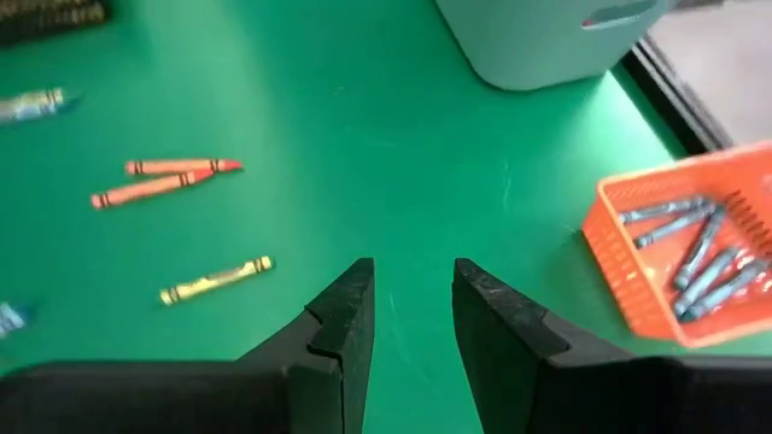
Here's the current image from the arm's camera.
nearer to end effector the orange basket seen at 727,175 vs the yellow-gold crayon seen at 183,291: The yellow-gold crayon.
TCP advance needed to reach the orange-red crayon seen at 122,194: 7.8 in.
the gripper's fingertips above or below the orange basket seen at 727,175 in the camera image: Below.
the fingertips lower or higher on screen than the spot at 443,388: Higher.
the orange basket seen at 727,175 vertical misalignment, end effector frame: 0.8 in down.
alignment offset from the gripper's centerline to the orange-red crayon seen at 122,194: 8.6 in left and 1.5 in down.
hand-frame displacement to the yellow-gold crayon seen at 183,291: 6.0 in left, 3.7 in down and 5.7 in forward.
